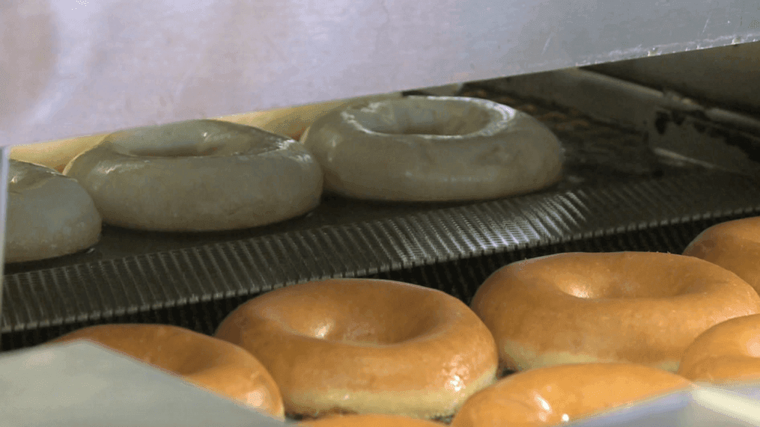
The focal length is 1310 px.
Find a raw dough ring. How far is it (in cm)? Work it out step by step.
Pixel: (433, 151)
Edge pixels: (301, 140), (561, 153)
Apparent size = √((561 − 301)² + (153 − 140)²) = 260 px
Actual size ≈ 10.7 cm
Distance = focal length × actual size ÷ apparent size = 1310 × 10.7 ÷ 260 = 53.9 cm
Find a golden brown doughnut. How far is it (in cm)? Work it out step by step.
Pixel: (366, 348)
Edge pixels: (218, 329), (496, 361)
Apparent size = √((496 − 218)² + (361 − 329)²) = 280 px
Actual size ≈ 8.1 cm
Distance = focal length × actual size ÷ apparent size = 1310 × 8.1 ÷ 280 = 37.9 cm
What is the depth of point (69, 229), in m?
0.460
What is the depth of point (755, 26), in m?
0.336
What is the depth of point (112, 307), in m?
0.419
